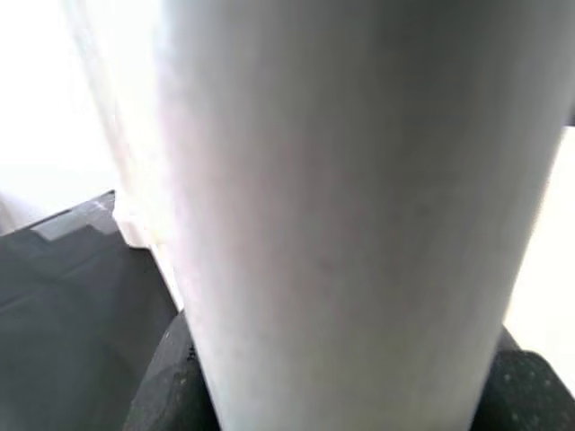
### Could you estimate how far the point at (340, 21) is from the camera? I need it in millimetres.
About 36 mm

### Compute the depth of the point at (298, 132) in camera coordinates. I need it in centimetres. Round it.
About 4 cm

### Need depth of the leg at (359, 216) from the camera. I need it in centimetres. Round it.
About 4 cm

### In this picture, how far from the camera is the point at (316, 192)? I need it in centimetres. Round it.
About 4 cm

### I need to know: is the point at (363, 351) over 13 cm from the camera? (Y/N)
N

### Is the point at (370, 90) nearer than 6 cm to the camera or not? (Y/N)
Y

